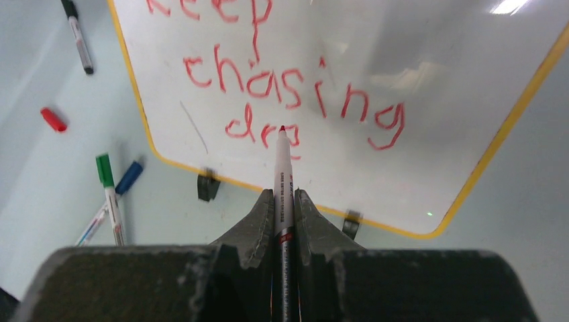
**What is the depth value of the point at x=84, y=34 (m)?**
Approximately 0.410 m.

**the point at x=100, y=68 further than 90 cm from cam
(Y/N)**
N.

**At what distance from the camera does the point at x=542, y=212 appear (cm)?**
Approximately 26.6 cm.

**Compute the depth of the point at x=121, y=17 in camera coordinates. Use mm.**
Approximately 226 mm.

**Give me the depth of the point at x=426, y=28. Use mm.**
Approximately 169 mm.

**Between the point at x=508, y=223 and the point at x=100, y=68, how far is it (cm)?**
Approximately 51.4 cm.

